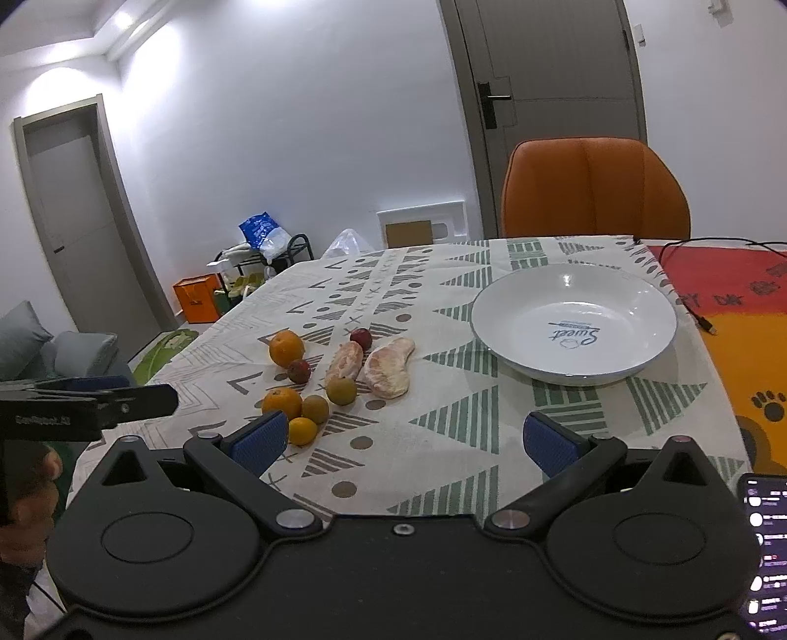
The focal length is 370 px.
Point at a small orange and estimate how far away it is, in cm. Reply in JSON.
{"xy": [285, 347], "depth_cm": 39.0}
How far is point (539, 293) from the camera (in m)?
0.395
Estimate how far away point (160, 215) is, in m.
2.254
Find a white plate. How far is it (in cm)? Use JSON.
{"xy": [575, 325], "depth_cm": 35.1}
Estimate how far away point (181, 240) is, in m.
2.320
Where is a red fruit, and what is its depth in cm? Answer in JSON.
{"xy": [362, 336], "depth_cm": 40.0}
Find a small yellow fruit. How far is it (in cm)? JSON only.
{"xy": [301, 427], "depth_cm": 29.0}
